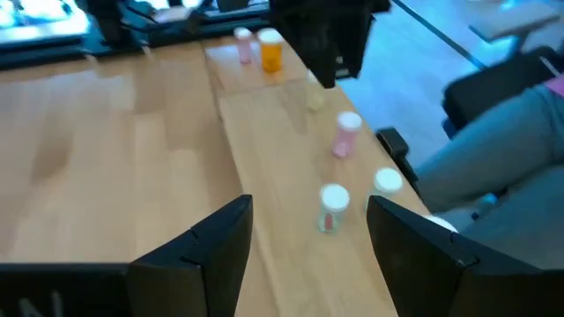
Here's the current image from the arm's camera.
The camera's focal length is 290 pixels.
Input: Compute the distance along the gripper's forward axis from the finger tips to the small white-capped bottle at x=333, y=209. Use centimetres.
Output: That'd be 13.6 centimetres.
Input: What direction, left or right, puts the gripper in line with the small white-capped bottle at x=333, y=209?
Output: Right.
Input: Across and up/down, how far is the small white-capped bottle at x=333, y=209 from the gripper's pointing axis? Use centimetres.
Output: Move the gripper 3.5 centimetres right and 7.6 centimetres down.
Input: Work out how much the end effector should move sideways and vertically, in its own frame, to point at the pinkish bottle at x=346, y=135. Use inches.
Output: The sideways and vertical offset from the gripper's axis to the pinkish bottle at x=346, y=135 is 2.5 inches right and 1.2 inches down.
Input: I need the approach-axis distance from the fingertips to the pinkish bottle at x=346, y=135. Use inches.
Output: It's 9.1 inches.
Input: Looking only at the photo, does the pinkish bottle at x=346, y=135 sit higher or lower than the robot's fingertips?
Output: The pinkish bottle at x=346, y=135 is higher in the photo.
